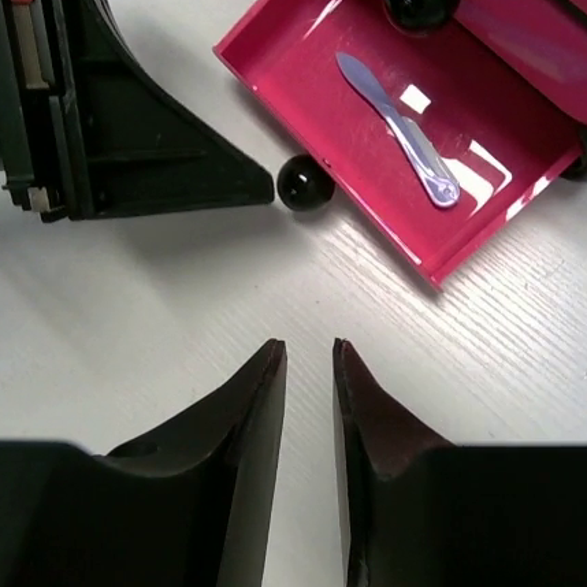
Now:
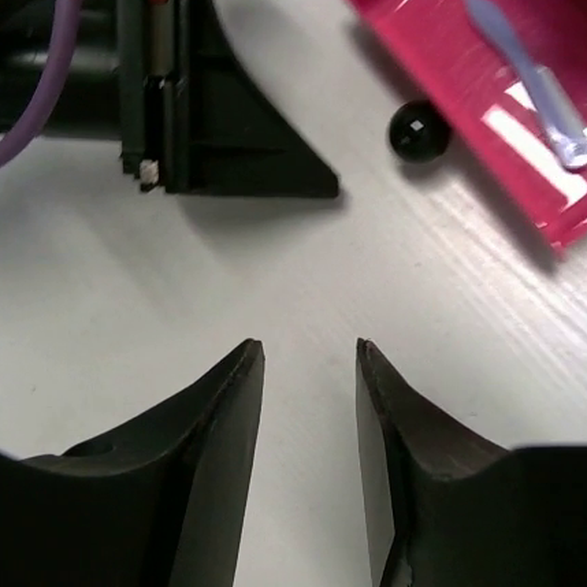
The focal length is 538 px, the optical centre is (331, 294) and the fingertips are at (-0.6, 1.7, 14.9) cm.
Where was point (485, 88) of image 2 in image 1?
[361, 137]
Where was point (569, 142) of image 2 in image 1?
[439, 184]
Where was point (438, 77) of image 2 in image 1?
[318, 129]
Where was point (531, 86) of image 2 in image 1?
[401, 134]
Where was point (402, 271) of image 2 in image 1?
[304, 309]
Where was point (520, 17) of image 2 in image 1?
[385, 73]
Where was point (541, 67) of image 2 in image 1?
[407, 118]
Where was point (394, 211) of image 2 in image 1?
[291, 254]
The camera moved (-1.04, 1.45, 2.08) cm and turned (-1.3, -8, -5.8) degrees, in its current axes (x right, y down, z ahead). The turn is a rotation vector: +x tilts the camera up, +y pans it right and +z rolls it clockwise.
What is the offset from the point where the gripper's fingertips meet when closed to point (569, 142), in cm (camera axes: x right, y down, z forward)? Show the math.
In image 1: (439, 184)
Lens distortion: small
With the camera's turn undone = (439, 184) rotated by (1.3, 8, 5.8) degrees = (532, 182)
Shift in y = 182 - 142 = 40 px
Pixels from centre = 182 - 294 = -112 px
Depth = (focal length · move down - pixels from centre · move ahead) / shift = (538 · 1.45 - (-112) · 2.08) / 40 = (780.1 - (-232.96)) / 40 = 1013.06 / 40 = 25.3 cm
Right of the camera ≈ 11.3 cm
Down from the camera ≈ -7.2 cm
Offset = (right, down, depth) - fingertips = (11.3, -7.2, 25.3) - (-0.6, 1.7, 14.9) = (11.9, -8.9, 10.4) cm
Between the fingers? no
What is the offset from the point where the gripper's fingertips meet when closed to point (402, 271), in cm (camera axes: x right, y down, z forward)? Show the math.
In image 1: (304, 309)
Lens distortion: small
With the camera's turn undone = (304, 309) rotated by (1.3, 8, 5.8) degrees = (378, 298)
Shift in y = 298 - 271 = 27 px
Pixels from centre = 298 - 294 = 4 px
Depth = (focal length · move down - pixels from centre · move ahead) / shift = (538 · 1.45 - 4 · 2.08) / 27 = (780.1 - 8.32) / 27 = 771.78 / 27 = 28.6 cm
Right of the camera = (x - centre x) · depth / focal length = (402 - 331) · 28.6 / 538 = 3.8 cm
Down from the camera = (y - centre y) · depth / focal length = (271 - 294) · 28.6 / 538 = -1.2 cm
Offset = (right, down, depth) - fingertips = (3.8, -1.2, 28.6) - (-0.6, 1.7, 14.9) = (4.4, -2.9, 13.7) cm
Between the fingers? no
